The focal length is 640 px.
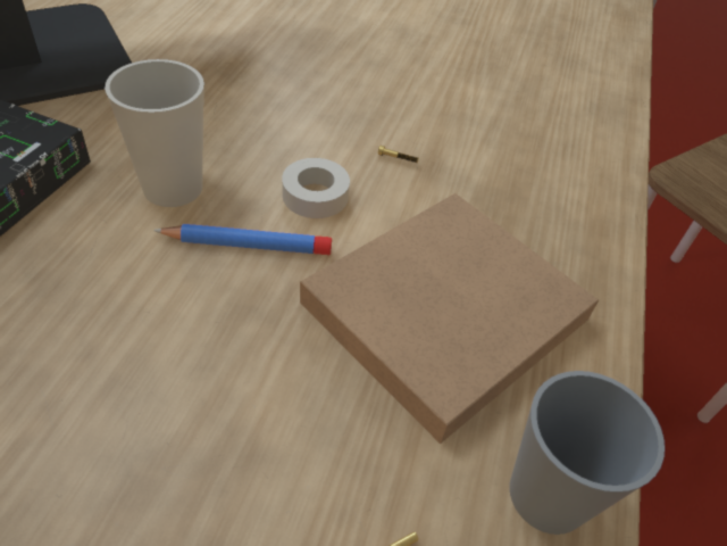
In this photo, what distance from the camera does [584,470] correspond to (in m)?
0.397

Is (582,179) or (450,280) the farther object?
(582,179)

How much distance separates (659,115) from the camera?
94.87 inches

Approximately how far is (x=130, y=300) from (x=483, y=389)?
26.0 centimetres

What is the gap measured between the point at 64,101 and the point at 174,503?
430 millimetres

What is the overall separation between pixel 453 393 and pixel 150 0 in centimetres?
62.7

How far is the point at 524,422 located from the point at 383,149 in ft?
0.958

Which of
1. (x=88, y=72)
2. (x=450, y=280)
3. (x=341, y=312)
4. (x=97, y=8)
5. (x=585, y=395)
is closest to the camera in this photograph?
(x=585, y=395)

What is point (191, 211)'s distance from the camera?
1.772 feet

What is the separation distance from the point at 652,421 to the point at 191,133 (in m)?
0.372

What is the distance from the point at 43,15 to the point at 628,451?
723 mm

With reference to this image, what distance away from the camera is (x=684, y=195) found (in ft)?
4.442

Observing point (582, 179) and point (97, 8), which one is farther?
point (97, 8)

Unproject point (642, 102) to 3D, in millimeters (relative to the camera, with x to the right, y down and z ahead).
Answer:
(310, -189, 717)

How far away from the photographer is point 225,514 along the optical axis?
0.374 meters

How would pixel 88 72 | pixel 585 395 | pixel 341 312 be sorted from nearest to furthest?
pixel 585 395
pixel 341 312
pixel 88 72

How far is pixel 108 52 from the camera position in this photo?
673mm

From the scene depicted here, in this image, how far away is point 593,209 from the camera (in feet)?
1.924

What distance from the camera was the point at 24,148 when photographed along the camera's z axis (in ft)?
1.705

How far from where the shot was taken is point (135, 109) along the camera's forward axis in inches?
18.09

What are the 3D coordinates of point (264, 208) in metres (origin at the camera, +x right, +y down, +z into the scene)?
(-0.085, -0.055, 0.550)

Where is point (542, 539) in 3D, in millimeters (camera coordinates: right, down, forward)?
(106, 157, 381)

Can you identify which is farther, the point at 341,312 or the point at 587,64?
the point at 587,64
